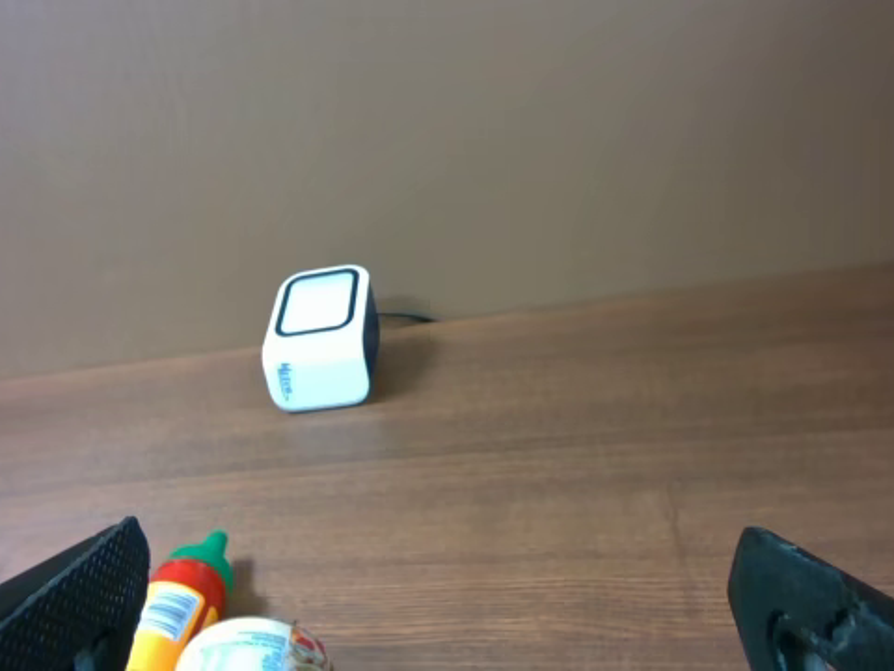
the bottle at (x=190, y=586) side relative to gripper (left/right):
left
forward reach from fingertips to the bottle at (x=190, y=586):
0.153m
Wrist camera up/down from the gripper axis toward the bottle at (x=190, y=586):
down
